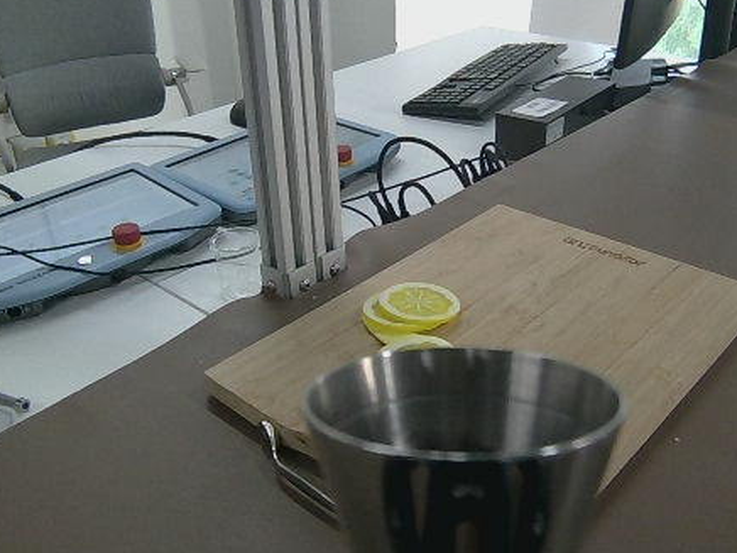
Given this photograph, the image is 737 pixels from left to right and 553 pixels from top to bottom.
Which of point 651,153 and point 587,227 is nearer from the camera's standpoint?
point 587,227

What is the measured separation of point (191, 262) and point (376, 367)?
27.27 inches

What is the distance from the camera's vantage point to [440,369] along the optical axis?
0.238m

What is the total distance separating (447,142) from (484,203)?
0.458m

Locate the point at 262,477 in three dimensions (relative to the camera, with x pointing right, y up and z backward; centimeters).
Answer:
(-6.0, -11.4, -45.4)

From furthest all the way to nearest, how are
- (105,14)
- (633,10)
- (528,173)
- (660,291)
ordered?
(105,14) → (633,10) → (528,173) → (660,291)

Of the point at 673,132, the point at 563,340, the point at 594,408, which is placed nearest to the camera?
the point at 594,408

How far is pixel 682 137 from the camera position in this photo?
0.885 meters

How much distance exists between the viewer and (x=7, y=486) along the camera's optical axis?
457 mm

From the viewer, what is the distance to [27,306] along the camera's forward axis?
0.802 metres

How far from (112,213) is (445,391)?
787 mm

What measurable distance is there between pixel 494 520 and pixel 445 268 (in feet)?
1.453

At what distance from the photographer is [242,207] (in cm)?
95.5

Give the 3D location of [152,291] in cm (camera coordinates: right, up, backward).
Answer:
(-22.9, -1.6, -84.6)

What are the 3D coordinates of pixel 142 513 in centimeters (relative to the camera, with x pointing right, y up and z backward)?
(-12.2, -12.8, -43.6)

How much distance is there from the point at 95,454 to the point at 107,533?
0.066 m

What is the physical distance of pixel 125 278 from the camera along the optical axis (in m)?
0.867

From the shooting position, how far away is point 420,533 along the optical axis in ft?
0.607

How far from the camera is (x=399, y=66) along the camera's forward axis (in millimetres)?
1578

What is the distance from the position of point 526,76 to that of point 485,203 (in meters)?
0.721

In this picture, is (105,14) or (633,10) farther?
(105,14)

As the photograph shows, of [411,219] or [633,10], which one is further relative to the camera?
[633,10]

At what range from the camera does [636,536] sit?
40.3 cm
